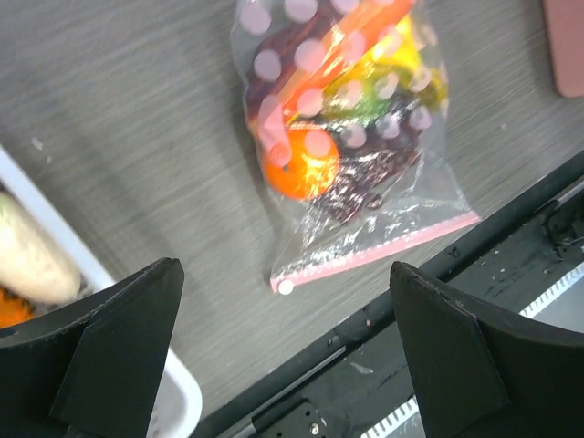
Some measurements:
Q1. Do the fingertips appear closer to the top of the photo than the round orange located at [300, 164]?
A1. No.

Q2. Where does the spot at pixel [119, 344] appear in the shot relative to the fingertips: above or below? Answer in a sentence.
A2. The spot at pixel [119, 344] appears below the fingertips in the shot.

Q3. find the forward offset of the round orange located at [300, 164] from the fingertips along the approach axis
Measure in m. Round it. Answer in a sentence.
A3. The forward offset of the round orange located at [300, 164] from the gripper's fingertips along the approach axis is 0.17 m.

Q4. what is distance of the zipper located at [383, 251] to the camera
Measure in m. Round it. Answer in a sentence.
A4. The zipper located at [383, 251] appears at a camera distance of 0.41 m.

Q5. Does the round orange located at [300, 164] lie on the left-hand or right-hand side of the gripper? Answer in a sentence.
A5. In this image, the round orange located at [300, 164] sits on the gripper's right.

